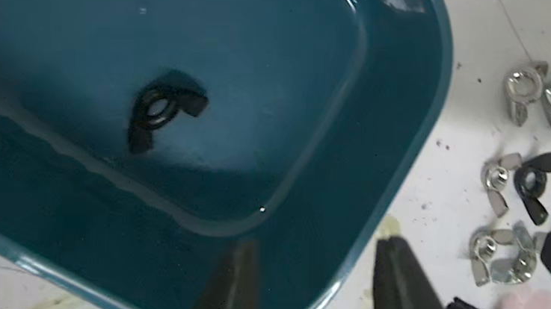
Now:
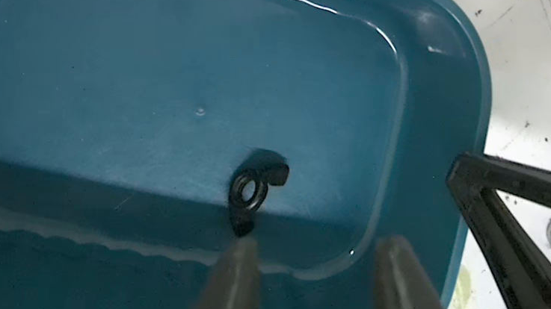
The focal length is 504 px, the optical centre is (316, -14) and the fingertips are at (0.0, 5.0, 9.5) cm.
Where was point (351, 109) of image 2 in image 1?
[290, 64]
